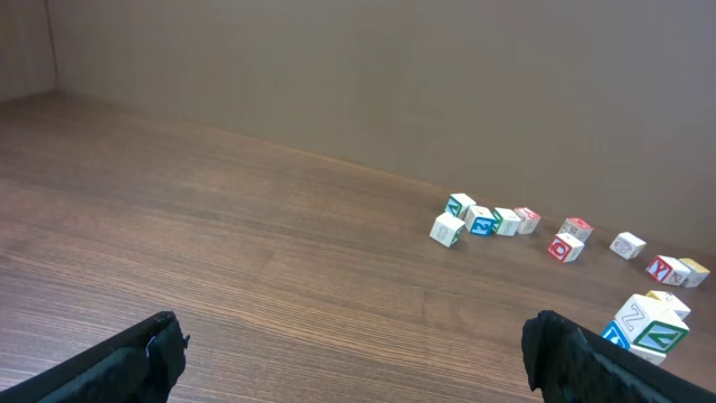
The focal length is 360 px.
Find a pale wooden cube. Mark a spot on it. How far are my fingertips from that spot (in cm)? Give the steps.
Where the fingertips would meet: at (355, 330), depth ≈ 9.5 cm
Pale wooden cube: at (449, 225), depth ≈ 46.3 cm
Forward = object depth - fingertip depth = 46.3 - 9.5 = 36.8 cm
Right of the fingertips ≈ 11.5 cm
Down from the fingertips ≈ -0.4 cm
Straight-line distance = √(forward² + right² + down²) = √(36.8² + 11.5² + (-0.4)²) = 38.6 cm
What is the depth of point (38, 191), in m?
0.37
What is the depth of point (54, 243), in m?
0.32
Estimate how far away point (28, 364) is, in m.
0.23
